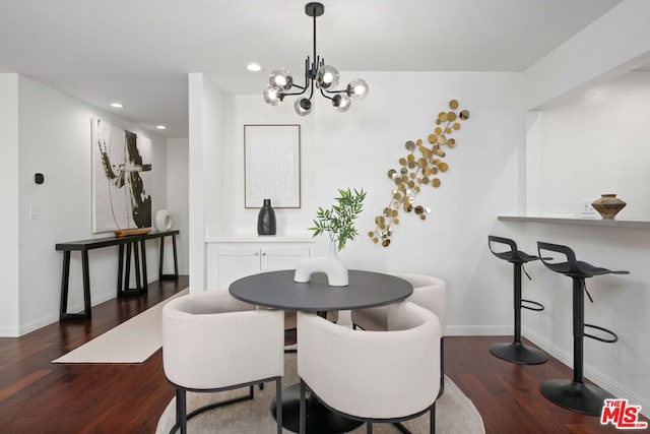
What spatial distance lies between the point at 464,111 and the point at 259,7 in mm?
2020

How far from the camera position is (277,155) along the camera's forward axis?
4.04m

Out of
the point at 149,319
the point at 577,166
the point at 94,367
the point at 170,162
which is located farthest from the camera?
the point at 170,162

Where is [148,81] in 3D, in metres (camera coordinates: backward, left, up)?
(-3.56, 1.71, 1.31)

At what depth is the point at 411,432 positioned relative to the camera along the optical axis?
1.90 m

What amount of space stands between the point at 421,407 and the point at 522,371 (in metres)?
1.59

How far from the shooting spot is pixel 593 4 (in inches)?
88.3

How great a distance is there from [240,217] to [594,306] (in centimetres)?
325

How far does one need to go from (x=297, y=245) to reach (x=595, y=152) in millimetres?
2743

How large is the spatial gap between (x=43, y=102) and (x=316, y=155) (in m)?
2.81

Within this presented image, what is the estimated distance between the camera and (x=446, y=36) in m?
2.67

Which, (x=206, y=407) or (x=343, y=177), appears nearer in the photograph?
(x=206, y=407)

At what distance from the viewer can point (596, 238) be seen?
8.09 ft

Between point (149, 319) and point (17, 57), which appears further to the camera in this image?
point (149, 319)

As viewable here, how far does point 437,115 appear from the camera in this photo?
3.39 metres

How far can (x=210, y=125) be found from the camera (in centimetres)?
357

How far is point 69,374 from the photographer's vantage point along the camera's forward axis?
2586mm

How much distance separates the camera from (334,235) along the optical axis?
2166mm

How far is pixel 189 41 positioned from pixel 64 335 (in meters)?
2.85

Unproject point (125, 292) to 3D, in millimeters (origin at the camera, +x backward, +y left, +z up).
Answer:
(-4918, 2678, -1009)

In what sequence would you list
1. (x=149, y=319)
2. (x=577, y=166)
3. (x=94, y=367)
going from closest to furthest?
1. (x=94, y=367)
2. (x=577, y=166)
3. (x=149, y=319)

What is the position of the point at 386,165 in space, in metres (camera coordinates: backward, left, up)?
(-3.39, -0.57, 0.48)

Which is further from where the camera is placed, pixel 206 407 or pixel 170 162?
pixel 170 162
